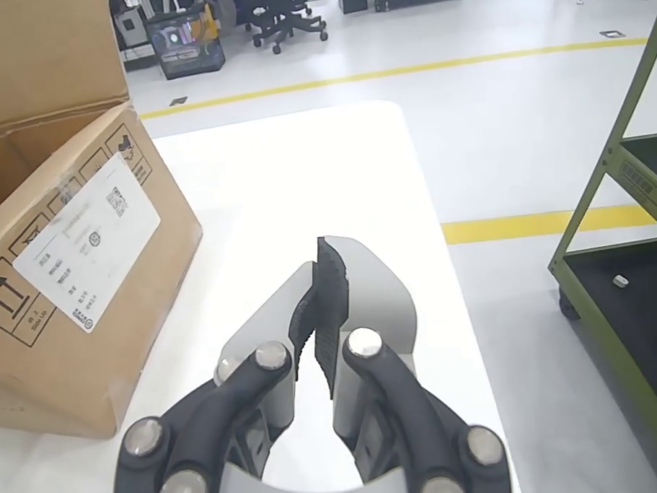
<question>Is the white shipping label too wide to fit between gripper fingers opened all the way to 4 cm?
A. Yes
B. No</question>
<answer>A</answer>
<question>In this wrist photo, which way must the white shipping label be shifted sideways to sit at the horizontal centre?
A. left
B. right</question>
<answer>B</answer>
